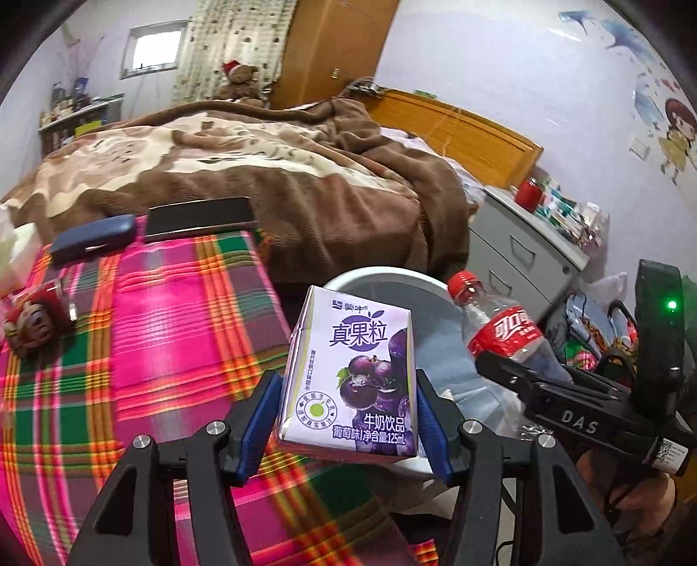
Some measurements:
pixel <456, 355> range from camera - 0.326 m
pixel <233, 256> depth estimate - 0.276 m
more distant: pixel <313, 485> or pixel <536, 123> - pixel <536, 123>
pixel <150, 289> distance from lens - 0.216 m
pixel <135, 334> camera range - 0.180 m
